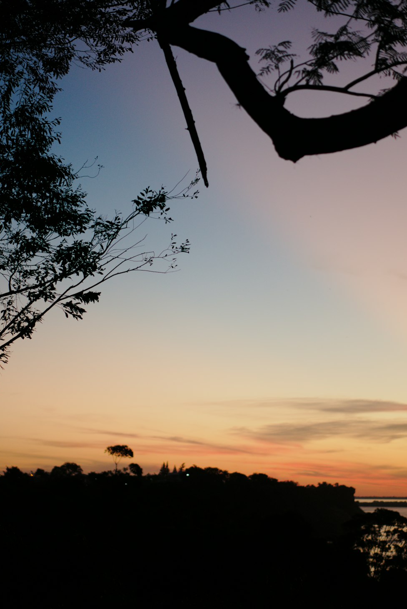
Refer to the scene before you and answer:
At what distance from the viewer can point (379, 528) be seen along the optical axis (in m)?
53.0

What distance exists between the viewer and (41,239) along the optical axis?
12.8 m

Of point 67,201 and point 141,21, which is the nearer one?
point 141,21

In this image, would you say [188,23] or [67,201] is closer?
[188,23]

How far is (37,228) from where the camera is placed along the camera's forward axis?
12.7 m

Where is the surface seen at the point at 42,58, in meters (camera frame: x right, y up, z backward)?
(-3.84, 5.87, -12.26)

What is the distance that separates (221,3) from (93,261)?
924 cm

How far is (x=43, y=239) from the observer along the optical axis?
12.9 meters

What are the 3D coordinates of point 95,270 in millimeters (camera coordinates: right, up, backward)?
(-2590, 822, -12325)

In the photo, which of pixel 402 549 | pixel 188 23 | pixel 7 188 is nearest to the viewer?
pixel 188 23

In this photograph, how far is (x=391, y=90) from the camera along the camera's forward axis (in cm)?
275

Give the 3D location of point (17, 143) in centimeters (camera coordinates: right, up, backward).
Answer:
(-438, 380, -1212)

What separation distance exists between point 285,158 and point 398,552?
5550 centimetres

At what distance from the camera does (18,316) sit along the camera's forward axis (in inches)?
481

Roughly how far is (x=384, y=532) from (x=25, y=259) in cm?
5234

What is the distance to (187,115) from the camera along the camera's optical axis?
11.1 feet

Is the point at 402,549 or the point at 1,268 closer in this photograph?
the point at 1,268

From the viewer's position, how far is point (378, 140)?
9.22 feet

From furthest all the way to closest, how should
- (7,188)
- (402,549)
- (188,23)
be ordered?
(402,549) → (7,188) → (188,23)

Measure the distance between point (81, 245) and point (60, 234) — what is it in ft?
2.17

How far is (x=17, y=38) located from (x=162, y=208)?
15.9 ft

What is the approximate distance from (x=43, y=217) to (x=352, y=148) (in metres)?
11.1

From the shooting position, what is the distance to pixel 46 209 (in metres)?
12.8
